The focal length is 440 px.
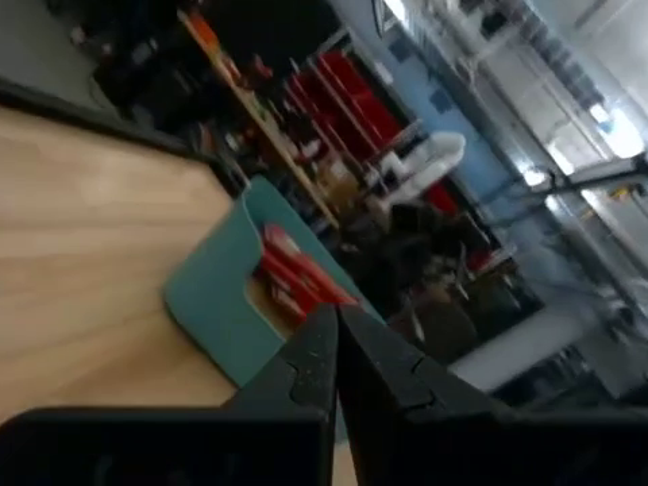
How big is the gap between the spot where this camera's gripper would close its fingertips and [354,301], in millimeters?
417

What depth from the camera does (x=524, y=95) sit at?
424.1 centimetres

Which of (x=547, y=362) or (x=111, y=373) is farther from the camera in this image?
(x=547, y=362)

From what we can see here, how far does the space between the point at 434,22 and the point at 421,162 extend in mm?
2550

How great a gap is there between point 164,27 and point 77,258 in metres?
3.426

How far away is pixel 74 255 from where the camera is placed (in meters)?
0.307

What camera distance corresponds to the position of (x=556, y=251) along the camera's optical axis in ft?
15.416

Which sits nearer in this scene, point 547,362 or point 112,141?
point 112,141

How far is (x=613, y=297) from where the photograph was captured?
4595 millimetres

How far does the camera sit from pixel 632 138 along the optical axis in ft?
11.948

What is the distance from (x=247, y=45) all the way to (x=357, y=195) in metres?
2.088

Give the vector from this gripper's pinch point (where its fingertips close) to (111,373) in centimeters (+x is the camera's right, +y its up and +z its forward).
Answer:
(-14.0, -6.3, 16.1)

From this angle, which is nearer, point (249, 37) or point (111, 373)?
point (111, 373)

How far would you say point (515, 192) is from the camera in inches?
181.80

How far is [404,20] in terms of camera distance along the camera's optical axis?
4.634m

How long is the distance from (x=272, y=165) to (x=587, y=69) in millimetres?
2642

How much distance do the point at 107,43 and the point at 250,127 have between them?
1.455 meters

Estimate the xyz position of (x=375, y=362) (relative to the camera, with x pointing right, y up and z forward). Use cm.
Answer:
(0.8, -2.0, 7.2)

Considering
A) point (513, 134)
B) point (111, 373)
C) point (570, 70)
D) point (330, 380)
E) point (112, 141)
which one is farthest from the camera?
point (513, 134)

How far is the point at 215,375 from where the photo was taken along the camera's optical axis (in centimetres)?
36.9

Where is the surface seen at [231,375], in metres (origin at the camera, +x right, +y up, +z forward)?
(-0.083, -0.119, 0.387)

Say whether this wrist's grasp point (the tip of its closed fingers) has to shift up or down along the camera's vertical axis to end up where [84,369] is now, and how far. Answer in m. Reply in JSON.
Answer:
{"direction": "down", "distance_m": 0.056}

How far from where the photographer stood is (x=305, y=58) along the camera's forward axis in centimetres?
434.2

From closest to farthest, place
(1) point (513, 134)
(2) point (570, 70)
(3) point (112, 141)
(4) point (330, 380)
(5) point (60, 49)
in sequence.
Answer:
1. (4) point (330, 380)
2. (3) point (112, 141)
3. (5) point (60, 49)
4. (2) point (570, 70)
5. (1) point (513, 134)

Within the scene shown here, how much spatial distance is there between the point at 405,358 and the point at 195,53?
347.6 centimetres

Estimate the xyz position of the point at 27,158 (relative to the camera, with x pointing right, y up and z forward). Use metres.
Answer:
(-0.233, 0.067, 0.329)

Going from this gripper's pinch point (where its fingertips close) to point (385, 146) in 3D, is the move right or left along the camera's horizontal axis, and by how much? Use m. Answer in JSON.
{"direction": "right", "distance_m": 0.587}
